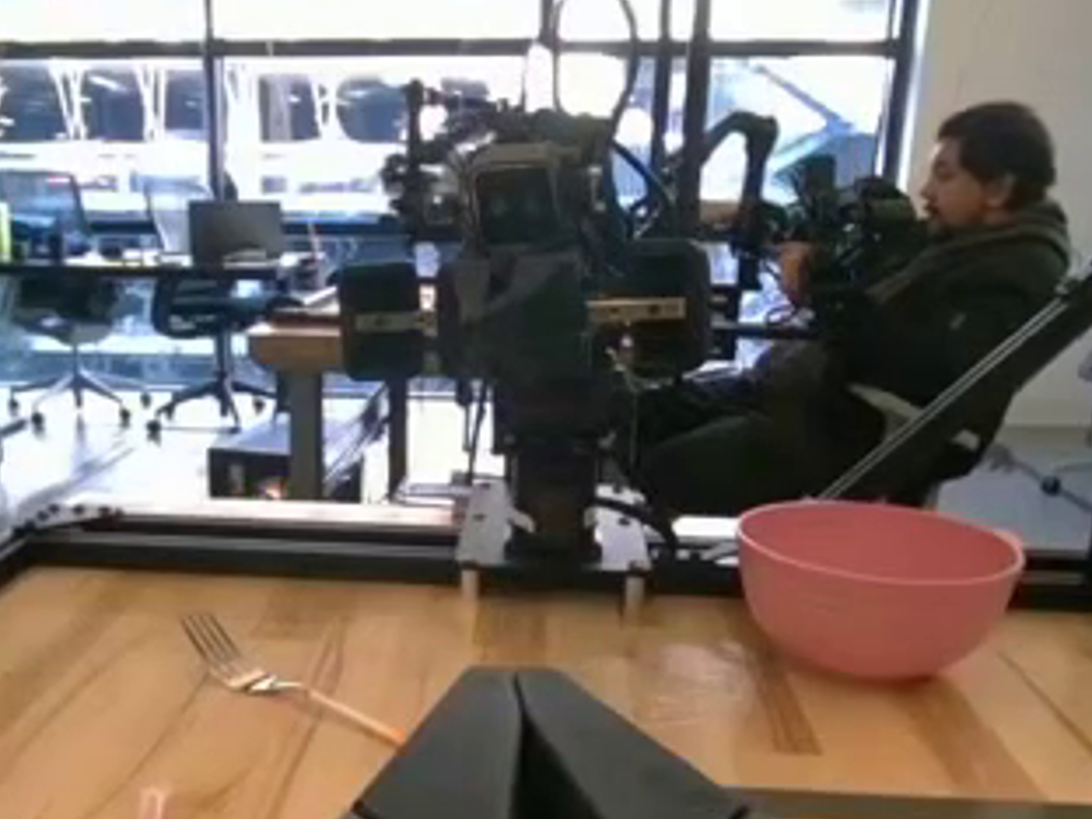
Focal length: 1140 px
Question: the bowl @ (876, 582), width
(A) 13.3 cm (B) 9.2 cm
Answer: A

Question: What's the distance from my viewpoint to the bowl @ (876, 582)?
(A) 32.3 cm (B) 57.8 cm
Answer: B

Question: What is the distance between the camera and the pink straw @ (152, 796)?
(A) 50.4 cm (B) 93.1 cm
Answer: A

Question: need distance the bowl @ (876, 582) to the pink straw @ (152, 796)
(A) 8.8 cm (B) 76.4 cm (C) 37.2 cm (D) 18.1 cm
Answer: C

